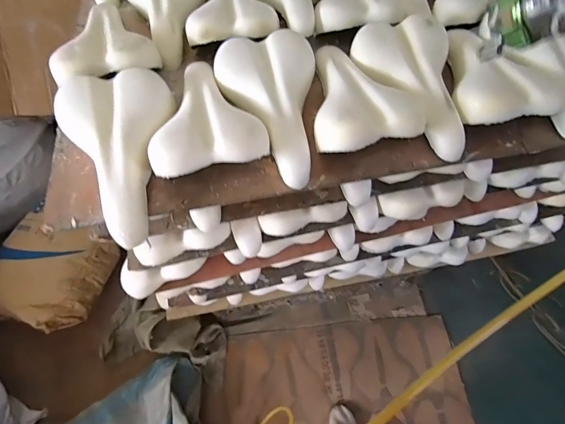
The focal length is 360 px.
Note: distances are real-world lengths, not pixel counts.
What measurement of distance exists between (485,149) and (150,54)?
21.89 inches

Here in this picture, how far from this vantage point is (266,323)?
131.0 cm

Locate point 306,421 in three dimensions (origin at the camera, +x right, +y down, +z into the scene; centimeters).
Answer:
(8.1, 68.4, 115.5)

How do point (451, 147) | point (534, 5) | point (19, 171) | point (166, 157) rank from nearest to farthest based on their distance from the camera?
point (534, 5) < point (166, 157) < point (451, 147) < point (19, 171)

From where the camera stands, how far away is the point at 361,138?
1.571 feet

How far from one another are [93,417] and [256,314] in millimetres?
568

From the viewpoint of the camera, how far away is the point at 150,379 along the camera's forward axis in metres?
1.139

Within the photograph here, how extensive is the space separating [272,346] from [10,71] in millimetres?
1304

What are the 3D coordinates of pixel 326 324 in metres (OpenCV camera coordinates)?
(0.163, 0.417, 1.305)

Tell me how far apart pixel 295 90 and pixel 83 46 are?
0.339 metres

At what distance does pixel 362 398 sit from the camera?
46.58 inches

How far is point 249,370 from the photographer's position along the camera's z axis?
125.2cm

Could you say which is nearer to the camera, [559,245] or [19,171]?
[559,245]

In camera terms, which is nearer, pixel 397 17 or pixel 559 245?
pixel 397 17

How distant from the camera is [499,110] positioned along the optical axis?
48.5cm

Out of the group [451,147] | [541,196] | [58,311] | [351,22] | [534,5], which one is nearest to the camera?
[534,5]

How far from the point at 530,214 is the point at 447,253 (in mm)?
205

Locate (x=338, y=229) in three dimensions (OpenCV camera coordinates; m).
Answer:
(0.111, 0.034, 0.692)

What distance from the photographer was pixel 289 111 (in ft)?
1.704

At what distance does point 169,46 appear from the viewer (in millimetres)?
634

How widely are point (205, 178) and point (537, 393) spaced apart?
1425 mm

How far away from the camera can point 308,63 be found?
1.899 feet

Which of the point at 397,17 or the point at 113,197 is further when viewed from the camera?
the point at 397,17
